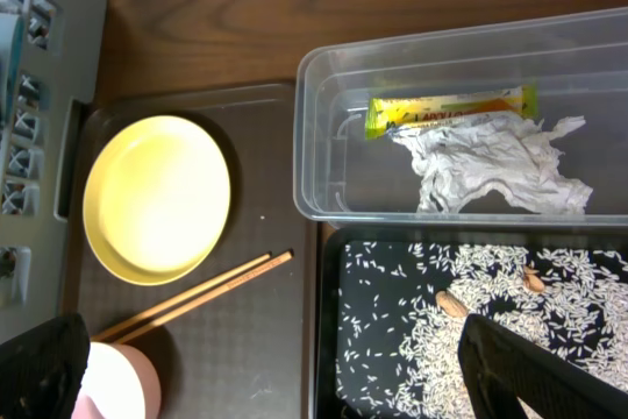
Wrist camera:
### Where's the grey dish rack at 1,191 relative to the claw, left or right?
Left.

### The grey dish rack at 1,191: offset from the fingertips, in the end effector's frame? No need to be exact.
27 cm left; 7 cm down; 28 cm forward.

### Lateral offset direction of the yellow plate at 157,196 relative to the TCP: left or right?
Left.

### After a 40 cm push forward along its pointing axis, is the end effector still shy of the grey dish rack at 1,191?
Nope.

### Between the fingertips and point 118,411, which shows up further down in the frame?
Point 118,411.

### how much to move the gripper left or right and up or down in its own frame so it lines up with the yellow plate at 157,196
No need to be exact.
13 cm left; 9 cm down.

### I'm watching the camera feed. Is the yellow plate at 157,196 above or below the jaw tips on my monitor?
Above.

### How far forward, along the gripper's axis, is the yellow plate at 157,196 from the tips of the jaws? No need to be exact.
32 cm.

